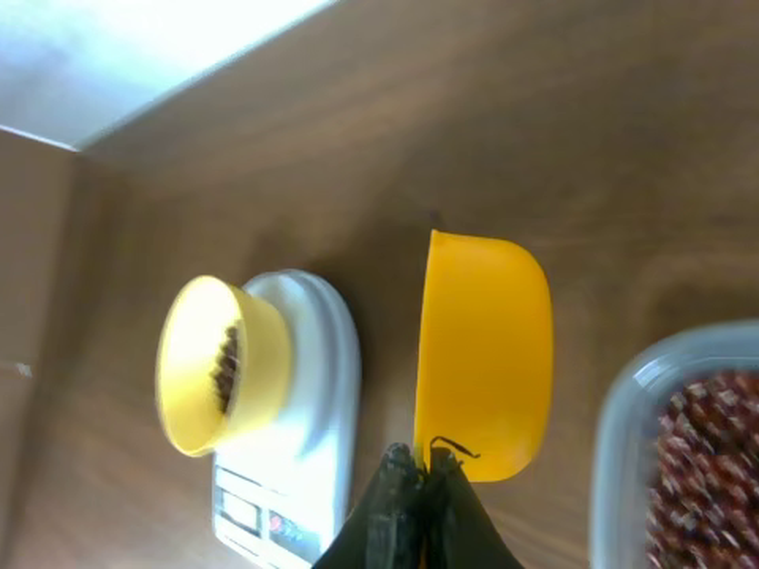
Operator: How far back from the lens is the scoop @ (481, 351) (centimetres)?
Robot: 10.8
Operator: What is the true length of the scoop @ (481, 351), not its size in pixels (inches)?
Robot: 2.2
